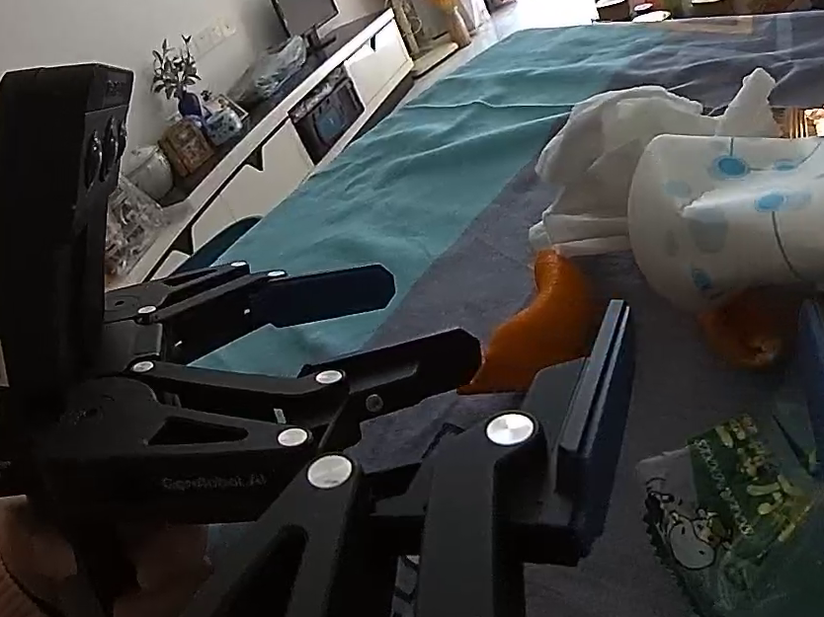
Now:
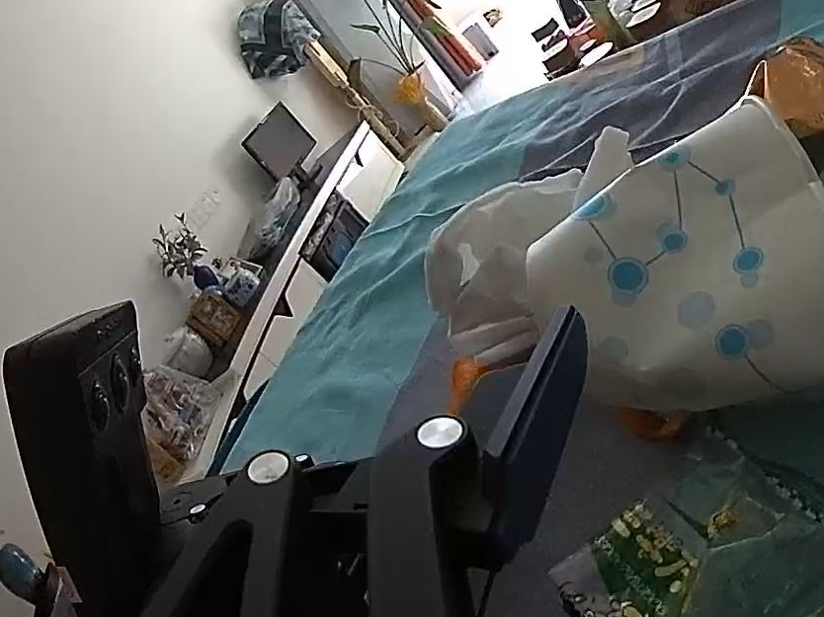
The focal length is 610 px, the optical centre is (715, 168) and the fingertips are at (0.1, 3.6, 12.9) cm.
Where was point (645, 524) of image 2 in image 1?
[750, 437]
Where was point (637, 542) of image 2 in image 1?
[738, 454]
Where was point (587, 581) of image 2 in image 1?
[678, 483]
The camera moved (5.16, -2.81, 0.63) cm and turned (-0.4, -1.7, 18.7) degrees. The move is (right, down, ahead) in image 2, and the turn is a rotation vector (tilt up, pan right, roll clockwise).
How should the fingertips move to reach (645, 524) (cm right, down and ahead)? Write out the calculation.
Match in image 1: (750, 437)
Lens distortion: too large to triangulate
Depth ≈ 12.3 cm
Right of the camera ≈ -1.6 cm
Down from the camera ≈ 8.2 cm
Offset = (right, down, depth) - fingertips = (-1.6, 8.2, 12.3) - (0.1, 3.6, 12.9) = (-1.7, 4.6, -0.6) cm
Between the fingers? no
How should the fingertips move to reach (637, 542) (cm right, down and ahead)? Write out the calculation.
Match in image 1: (738, 454)
Lens distortion: too large to triangulate
Depth ≈ 11.9 cm
Right of the camera ≈ -1.8 cm
Down from the camera ≈ 8.5 cm
Offset = (right, down, depth) - fingertips = (-1.8, 8.5, 11.9) - (0.1, 3.6, 12.9) = (-1.9, 4.9, -1.0) cm
Between the fingers? no
